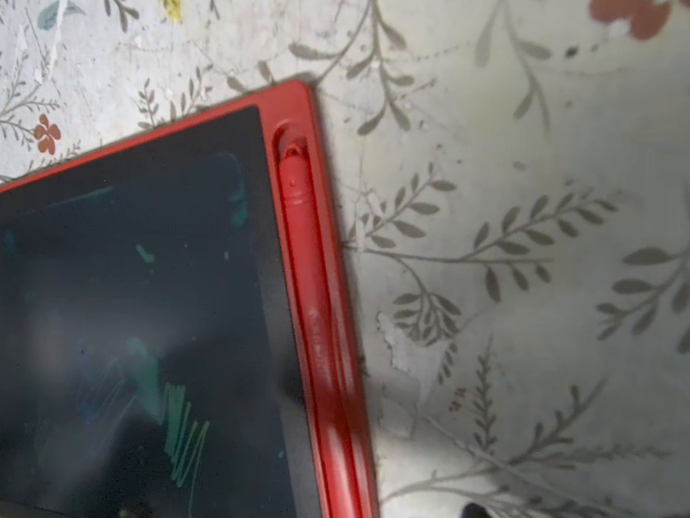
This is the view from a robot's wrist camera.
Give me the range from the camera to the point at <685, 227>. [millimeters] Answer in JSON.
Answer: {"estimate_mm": 88}
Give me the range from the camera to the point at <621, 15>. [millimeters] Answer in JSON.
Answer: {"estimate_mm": 89}
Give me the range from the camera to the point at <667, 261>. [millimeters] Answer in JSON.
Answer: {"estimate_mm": 90}
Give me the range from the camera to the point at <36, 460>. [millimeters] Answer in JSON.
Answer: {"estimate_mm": 173}
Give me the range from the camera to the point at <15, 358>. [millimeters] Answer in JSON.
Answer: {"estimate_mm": 170}
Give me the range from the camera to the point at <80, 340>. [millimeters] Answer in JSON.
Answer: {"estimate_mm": 153}
